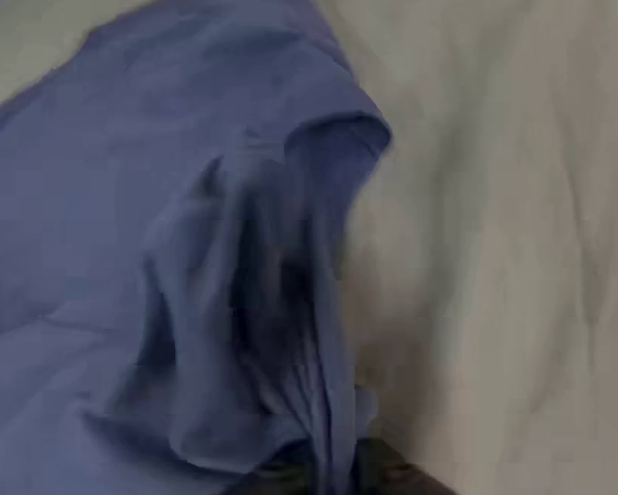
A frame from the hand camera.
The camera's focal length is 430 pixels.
[request] depth from camera for the spot at pixel (486, 58)
[reply] 19.7cm
[request] Can you tell how far the spot at pixel (434, 296) is from the camera?
[reply] 15.5cm
[request] How far are the spot at pixel (486, 58) and the spot at pixel (419, 349) from each other?
[reply] 15.2cm
[request] How far does the camera sit from the spot at pixel (616, 423)?
[reply] 11.5cm
[request] camera distance: the spot at pixel (241, 90) less than the spot at pixel (393, 183)? Return a boolean.
[reply] false
[request] what's the real distance the spot at pixel (241, 90) to the spot at pixel (393, 183)
[reply] 10.2cm
[request] Determine the distance from the spot at pixel (434, 296) to the spot at pixel (13, 280).
[reply] 24.2cm
